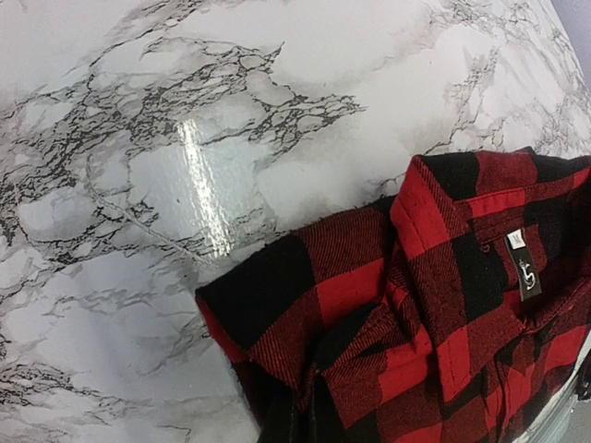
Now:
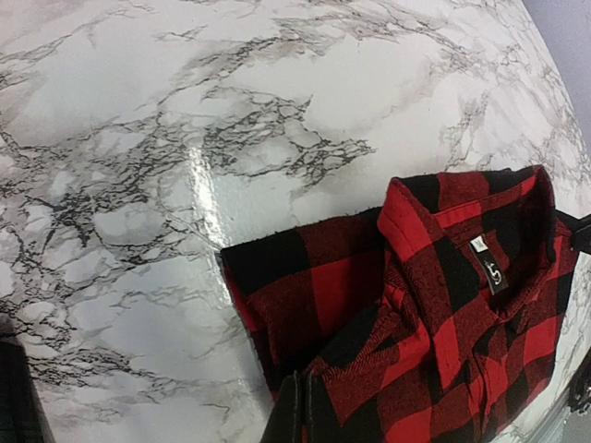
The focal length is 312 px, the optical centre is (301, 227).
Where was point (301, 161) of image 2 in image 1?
[268, 122]
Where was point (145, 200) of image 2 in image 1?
[73, 184]
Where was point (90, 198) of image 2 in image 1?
[13, 187]
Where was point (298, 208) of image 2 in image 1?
[265, 182]
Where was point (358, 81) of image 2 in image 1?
[343, 27]
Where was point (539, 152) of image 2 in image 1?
[553, 119]
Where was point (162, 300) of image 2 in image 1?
[98, 306]
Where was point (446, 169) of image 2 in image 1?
[453, 133]
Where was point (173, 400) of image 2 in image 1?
[124, 421]
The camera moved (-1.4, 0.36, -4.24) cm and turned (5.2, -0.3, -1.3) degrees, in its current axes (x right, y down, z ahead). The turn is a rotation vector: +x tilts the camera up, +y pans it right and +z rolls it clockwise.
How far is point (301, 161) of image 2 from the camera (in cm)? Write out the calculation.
In image 1: (268, 122)
Lens distortion: small
With the camera's turn undone = (268, 122) rotated by (-5.2, 0.3, 1.3) degrees = (272, 152)
Parallax in x = 272 − 301 = -29 px
Pixels from centre = 272 − 301 = -29 px
Depth = (focal length × move right − pixels from centre × move ahead) ÷ parallax = (312 × (-1.4) − (-29) × (-4.24)) ÷ (-29) = (-436.8 − 122.96) ÷ (-29) = -559.76 ÷ (-29) = 19.3 cm
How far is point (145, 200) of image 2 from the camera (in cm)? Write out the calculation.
In image 1: (73, 184)
Lens distortion: too large to triangulate
Depth ≈ 15.5 cm
